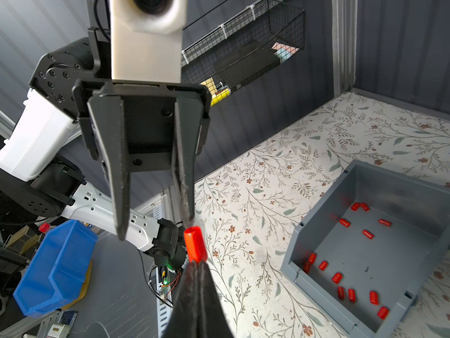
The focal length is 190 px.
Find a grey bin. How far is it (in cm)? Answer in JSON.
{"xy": [388, 264], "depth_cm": 34.2}
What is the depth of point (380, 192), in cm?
37.3
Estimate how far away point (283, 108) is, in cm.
71.8
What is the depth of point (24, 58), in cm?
48.2
